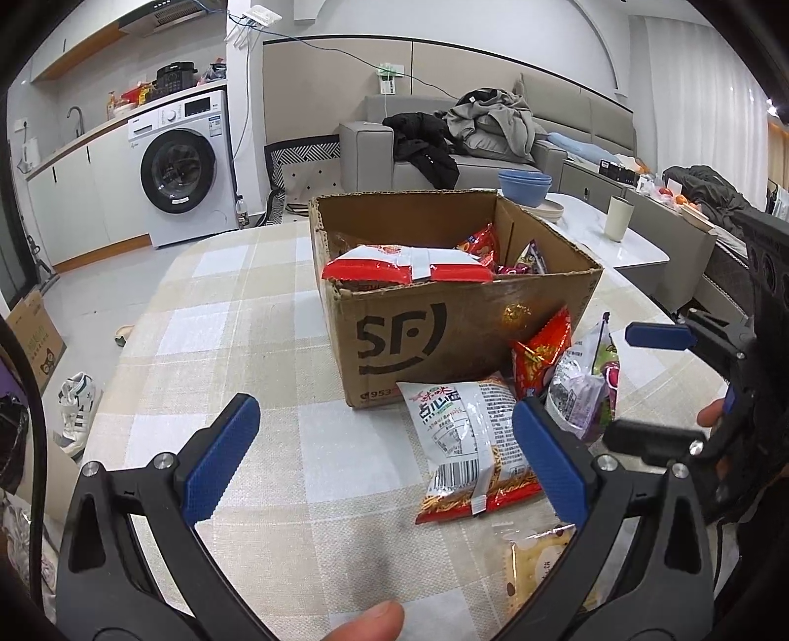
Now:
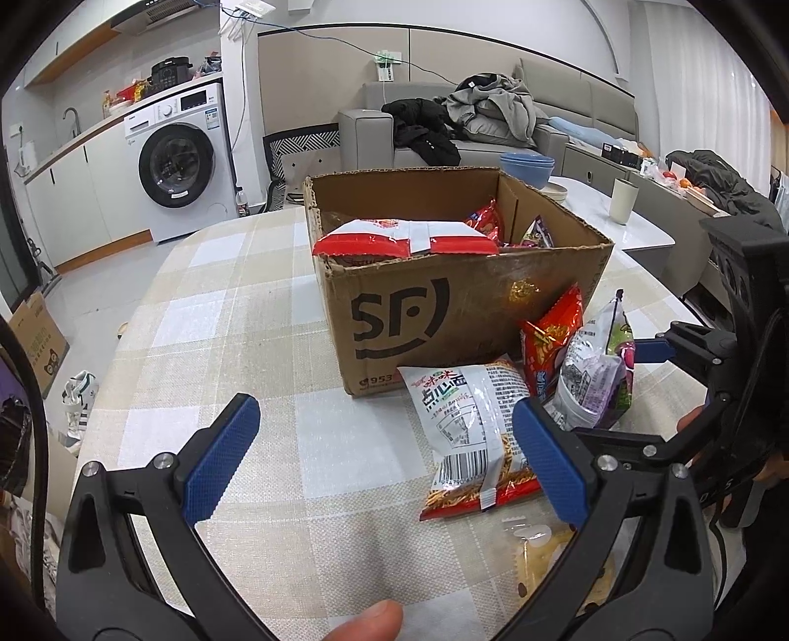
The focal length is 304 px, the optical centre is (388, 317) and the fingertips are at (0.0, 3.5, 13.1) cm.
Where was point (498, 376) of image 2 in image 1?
[489, 392]
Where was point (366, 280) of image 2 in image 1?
[371, 304]
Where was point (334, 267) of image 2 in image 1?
[342, 291]
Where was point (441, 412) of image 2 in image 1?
[436, 425]
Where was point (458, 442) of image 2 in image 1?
[452, 452]
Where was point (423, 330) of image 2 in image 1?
[421, 349]
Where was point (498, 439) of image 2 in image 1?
[489, 450]
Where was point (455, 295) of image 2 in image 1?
[452, 317]
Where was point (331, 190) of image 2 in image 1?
[336, 212]
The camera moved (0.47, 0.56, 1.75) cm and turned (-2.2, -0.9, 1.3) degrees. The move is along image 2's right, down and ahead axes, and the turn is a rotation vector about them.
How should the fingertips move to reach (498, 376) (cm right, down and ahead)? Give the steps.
In image 1: (489, 392)
Lens distortion: small
Corrected for the turn = (489, 392) rotated by (2.2, 0.9, -1.3) degrees = (495, 378)
Parallax in x = 495 - 498 = -3 px, too small to triangulate
Depth by eye ≈ 21.2 cm
Right of the camera ≈ 8.2 cm
Down from the camera ≈ 4.3 cm
Offset = (right, down, depth) - fingertips = (8.2, 4.3, 21.2) - (0.0, 3.5, 13.1) = (8.2, 0.8, 8.1) cm
Is that point where the fingertips would close? no
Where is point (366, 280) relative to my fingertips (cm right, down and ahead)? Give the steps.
In image 1: (371, 304)
Lens distortion: small
Corrected for the turn = (371, 304) rotated by (2.2, 0.9, -1.3) degrees = (375, 293)
Parallax in y = 293 - 280 = 13 px
Pixels from centre = 293 - 317 = -24 px
Depth = (focal length * move down - pixels from centre * move ahead) / parallax = (304 * 0.56 - (-24) * 1.75) / 13 = (170.24 - (-42)) / 13 = 212.24 / 13 = 16.3 cm
Right of the camera = (x - centre x) * depth / focal length = (366 - 388) * 16.3 / 304 = -1.2 cm
Down from the camera = (y - centre y) * depth / focal length = (280 - 317) * 16.3 / 304 = -2.0 cm
Offset = (right, down, depth) - fingertips = (-1.2, -2.0, 16.3) - (0.0, 3.5, 13.1) = (-1.2, -5.5, 3.2) cm
Is that point where the fingertips would close? no
